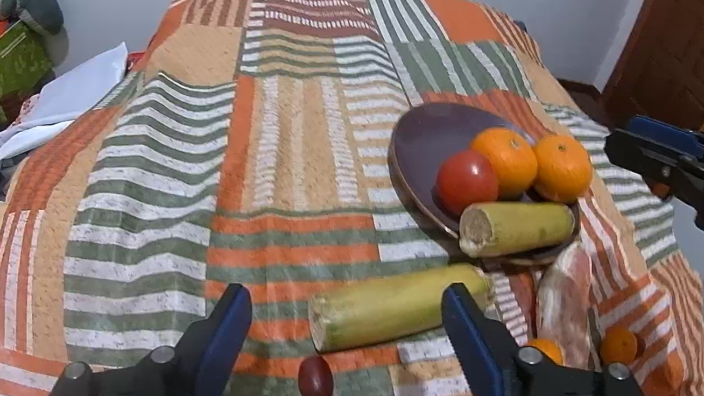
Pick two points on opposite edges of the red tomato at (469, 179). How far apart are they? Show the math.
Physical size ~ 4.8 cm
Edge pixels: (434, 195), (493, 169)
Apparent size = sqrt((493 - 434)**2 + (195 - 169)**2) = 64 px
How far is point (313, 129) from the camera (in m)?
0.30
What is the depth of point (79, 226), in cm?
17.7
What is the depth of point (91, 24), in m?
0.90
